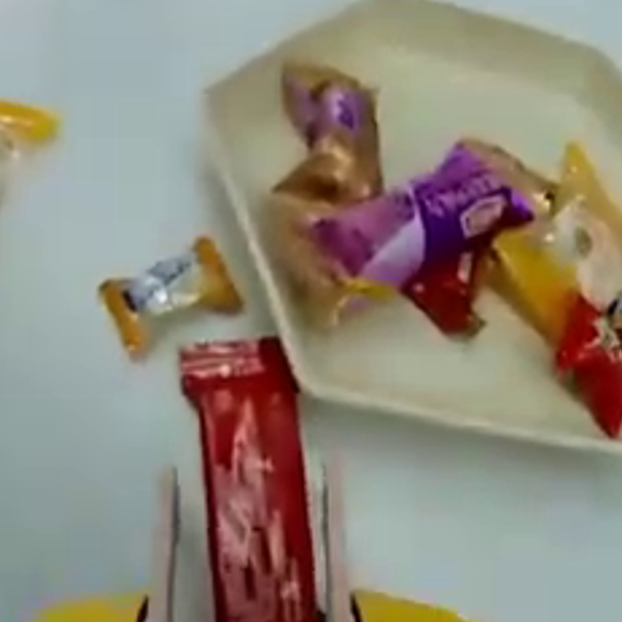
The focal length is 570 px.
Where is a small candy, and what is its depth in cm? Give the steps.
Position in the image: (184, 284)
Opposite edges: (116, 322), (228, 269)
Size in pixels = √((228 - 116)² + (322 - 269)²) = 124 px
Actual size ≈ 4.0 cm
Distance from the camera = focal length × actual size / size in pixels = 570 × 4.0 / 124 = 18.4 cm
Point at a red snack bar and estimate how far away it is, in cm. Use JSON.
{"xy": [238, 381], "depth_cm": 16.1}
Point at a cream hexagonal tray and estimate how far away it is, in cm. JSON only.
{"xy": [453, 71], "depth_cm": 23.2}
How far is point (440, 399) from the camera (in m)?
0.16
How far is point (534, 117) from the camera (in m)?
0.22
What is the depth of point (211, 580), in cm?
13.9
